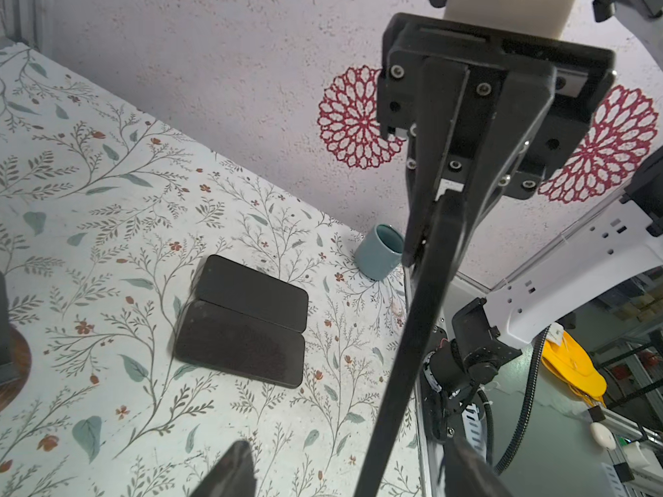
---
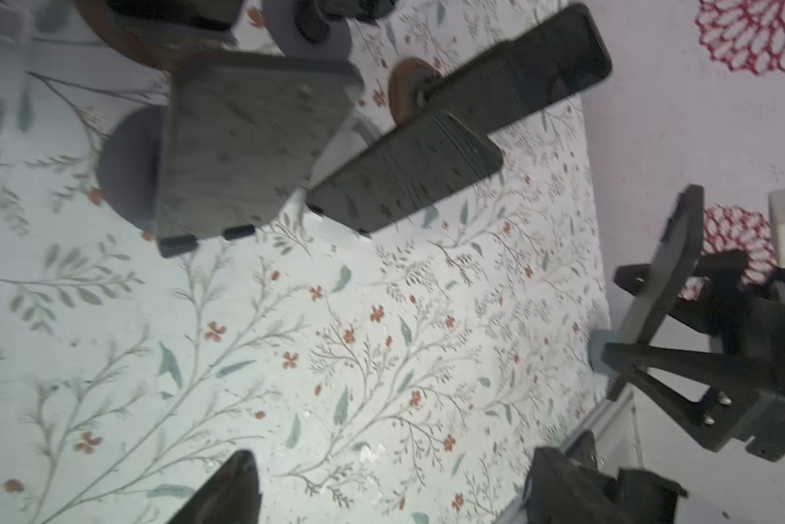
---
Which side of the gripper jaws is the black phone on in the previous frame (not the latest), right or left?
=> Left.
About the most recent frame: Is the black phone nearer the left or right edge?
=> Right.
